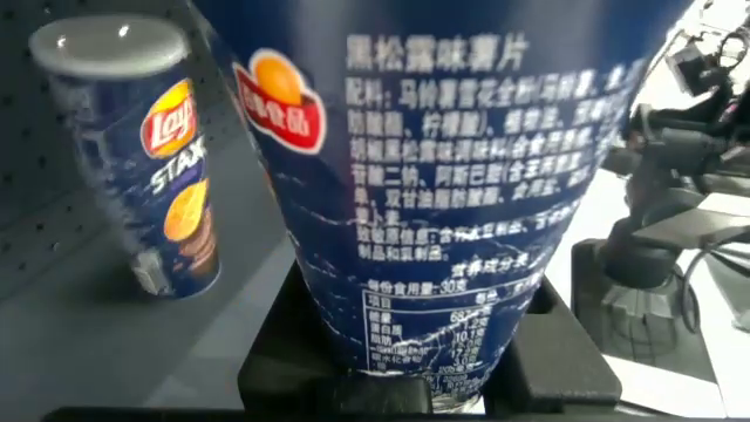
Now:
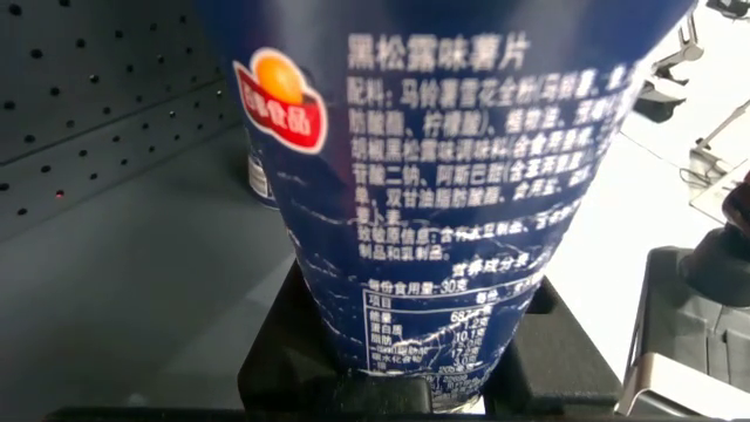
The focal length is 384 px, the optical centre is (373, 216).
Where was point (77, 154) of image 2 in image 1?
out of view
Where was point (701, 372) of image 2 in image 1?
[628, 359]
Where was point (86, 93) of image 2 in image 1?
out of view
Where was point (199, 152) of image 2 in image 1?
[86, 250]
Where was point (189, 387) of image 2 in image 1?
out of view
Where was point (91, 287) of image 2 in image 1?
out of view
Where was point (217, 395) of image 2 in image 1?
out of view
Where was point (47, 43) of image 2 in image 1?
out of view
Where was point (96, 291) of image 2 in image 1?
out of view
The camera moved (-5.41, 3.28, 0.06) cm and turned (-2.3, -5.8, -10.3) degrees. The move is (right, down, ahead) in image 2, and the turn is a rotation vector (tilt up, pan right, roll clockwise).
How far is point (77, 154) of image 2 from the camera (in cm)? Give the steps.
Match in image 1: out of view, so can't triangulate
Depth ≈ 26.7 cm
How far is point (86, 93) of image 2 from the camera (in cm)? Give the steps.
Match in image 1: out of view, so can't triangulate
Depth ≈ 25.3 cm
